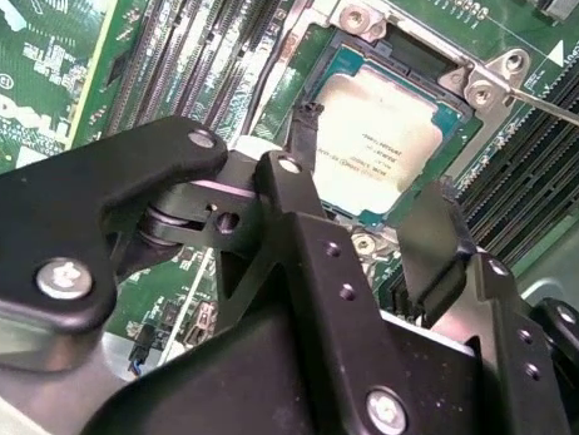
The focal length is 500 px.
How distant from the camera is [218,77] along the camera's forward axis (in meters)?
0.16

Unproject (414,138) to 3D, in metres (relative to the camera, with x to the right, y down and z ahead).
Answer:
(0.041, -0.026, 0.158)

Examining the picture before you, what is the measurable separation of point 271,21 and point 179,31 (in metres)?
0.03

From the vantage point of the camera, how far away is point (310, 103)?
15.5 cm

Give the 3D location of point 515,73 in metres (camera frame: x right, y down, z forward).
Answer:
(0.071, -0.045, 0.149)

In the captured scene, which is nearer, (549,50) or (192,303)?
(549,50)

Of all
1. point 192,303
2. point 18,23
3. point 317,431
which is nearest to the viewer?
point 317,431

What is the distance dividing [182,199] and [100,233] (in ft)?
0.10

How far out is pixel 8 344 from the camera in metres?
0.06

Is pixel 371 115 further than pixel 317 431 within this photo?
Yes

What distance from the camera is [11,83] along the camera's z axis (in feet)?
0.55

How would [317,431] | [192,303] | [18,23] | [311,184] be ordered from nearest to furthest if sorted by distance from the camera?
[317,431] < [311,184] < [18,23] < [192,303]

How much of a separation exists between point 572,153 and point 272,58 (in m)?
0.11

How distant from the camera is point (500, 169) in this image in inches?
6.58

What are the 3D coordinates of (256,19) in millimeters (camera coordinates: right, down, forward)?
(-10, -59, 146)

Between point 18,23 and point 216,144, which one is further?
point 18,23

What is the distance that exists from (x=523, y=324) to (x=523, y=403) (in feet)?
0.08

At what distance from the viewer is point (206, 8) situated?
0.14 meters

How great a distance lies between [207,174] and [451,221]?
63mm

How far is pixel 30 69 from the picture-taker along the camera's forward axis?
16.3 cm

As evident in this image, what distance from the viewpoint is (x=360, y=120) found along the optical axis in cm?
15.6

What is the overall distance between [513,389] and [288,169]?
0.06 metres

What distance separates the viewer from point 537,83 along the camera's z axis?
0.15 meters
